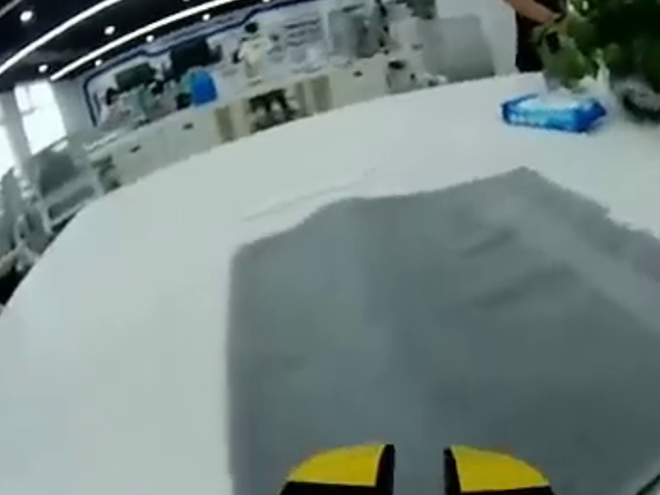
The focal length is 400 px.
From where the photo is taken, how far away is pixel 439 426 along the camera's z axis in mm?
182

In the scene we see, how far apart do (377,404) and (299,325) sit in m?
0.098

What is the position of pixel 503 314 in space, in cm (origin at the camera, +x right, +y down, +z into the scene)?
(11.1, 4.3, 23.7)

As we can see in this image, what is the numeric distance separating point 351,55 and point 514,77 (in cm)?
224.2

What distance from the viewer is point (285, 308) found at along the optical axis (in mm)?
309

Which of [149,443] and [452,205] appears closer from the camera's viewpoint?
[149,443]

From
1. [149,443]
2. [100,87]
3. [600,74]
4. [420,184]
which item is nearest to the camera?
[149,443]

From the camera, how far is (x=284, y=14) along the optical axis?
16.540 feet

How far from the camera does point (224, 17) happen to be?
15.971ft

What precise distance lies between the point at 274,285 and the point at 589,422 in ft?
0.866

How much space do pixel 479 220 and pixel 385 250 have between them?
0.093 meters

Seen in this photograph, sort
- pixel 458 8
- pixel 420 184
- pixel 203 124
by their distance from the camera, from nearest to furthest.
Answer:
pixel 420 184
pixel 203 124
pixel 458 8

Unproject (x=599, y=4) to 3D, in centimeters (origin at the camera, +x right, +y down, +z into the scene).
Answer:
(43.5, -44.8, 48.3)

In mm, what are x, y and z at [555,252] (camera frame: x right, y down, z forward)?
(176, 1, 277)

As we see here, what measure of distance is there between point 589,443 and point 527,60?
5.534ft

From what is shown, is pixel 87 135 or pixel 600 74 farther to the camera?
pixel 87 135

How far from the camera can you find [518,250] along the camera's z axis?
0.965ft

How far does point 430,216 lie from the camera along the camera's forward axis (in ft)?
1.240

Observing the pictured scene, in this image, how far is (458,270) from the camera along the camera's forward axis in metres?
0.291

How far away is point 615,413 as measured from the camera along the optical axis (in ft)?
0.487

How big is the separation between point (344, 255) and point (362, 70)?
239.7 centimetres

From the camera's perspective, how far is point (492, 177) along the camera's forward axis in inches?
16.86

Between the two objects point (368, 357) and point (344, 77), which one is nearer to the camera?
point (368, 357)
